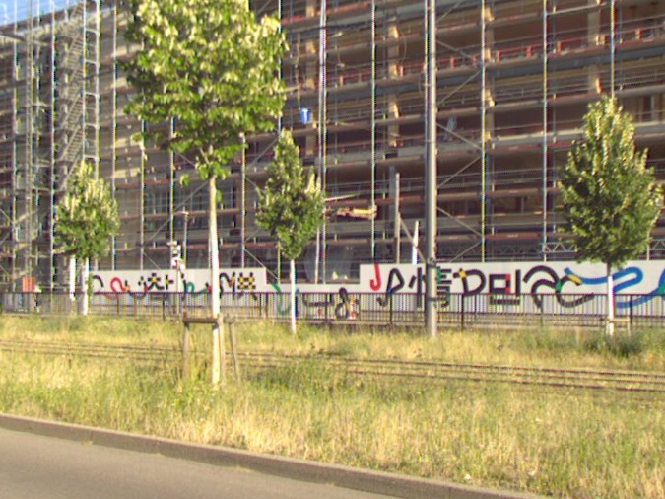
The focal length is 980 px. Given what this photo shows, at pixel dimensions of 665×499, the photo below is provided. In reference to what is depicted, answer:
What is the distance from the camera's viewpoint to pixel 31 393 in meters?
11.5

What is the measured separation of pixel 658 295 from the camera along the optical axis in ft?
124

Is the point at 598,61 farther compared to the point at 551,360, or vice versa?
the point at 598,61

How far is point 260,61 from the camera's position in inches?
476

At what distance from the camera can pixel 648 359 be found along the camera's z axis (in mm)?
20684

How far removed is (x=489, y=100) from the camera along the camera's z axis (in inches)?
1961

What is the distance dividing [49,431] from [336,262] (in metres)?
44.3

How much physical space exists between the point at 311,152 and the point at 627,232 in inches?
1287

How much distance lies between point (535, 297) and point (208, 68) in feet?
79.5

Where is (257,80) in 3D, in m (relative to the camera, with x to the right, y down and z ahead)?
(-0.96, -2.07, 12.38)

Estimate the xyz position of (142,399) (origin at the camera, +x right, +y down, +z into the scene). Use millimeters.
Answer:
(-2234, 1713, 11322)

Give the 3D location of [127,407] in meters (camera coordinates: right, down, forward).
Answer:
(-2.27, 1.69, 10.66)

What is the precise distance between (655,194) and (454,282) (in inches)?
711

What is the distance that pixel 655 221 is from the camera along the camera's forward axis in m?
24.6

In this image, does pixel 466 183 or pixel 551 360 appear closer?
pixel 551 360

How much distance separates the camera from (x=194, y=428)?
9.25 metres

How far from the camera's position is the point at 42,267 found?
69.6 m

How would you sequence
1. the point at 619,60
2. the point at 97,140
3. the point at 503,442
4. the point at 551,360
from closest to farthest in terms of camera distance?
the point at 503,442
the point at 551,360
the point at 619,60
the point at 97,140

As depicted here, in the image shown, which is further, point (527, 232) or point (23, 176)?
point (23, 176)

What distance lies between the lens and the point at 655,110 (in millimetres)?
50062

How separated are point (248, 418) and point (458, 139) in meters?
43.7

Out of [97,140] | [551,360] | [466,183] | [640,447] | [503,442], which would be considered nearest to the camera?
[640,447]

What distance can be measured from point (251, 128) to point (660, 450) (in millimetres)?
6331
